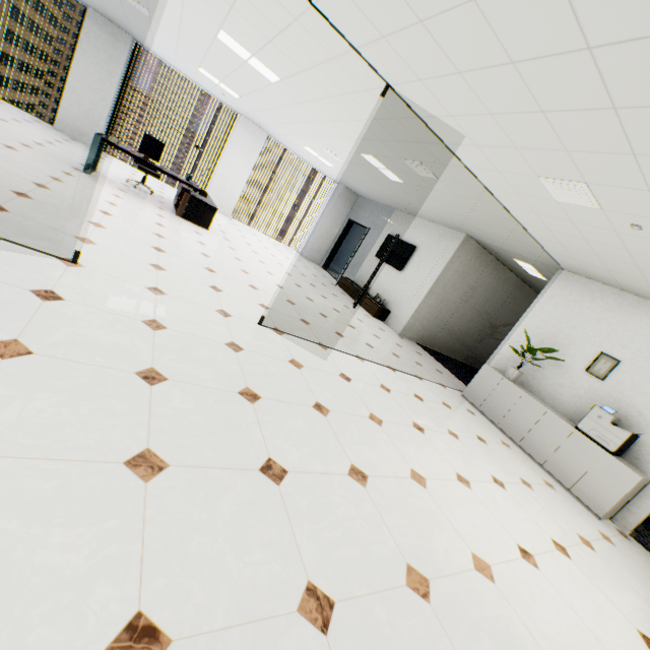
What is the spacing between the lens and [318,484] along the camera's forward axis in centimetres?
218

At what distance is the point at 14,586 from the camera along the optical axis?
3.45ft

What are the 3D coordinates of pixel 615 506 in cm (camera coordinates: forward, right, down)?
(442, 396, 247)

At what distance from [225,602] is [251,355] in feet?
7.08

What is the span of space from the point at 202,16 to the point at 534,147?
15.4 ft

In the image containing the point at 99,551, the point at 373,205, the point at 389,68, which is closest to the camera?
the point at 99,551

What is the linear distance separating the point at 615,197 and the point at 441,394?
373 cm

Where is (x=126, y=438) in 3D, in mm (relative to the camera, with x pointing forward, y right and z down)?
(1732, -1058, 604)

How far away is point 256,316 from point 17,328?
2539mm

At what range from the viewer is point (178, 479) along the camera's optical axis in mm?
1680

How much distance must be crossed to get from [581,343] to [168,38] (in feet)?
31.9

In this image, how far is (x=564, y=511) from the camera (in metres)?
4.03

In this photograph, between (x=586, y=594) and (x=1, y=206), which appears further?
(x=1, y=206)

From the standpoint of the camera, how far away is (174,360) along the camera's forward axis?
255cm

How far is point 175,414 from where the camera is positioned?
6.75ft

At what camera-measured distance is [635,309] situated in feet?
16.8

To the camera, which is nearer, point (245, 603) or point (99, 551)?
point (99, 551)

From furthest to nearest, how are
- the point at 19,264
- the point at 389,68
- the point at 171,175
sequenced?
the point at 171,175 → the point at 389,68 → the point at 19,264

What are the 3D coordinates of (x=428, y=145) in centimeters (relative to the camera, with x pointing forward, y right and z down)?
(427, 135, -235)

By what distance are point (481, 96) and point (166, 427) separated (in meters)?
3.46

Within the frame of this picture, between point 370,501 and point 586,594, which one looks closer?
point 370,501

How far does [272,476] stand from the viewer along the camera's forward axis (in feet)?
6.67

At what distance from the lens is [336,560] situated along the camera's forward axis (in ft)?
5.76
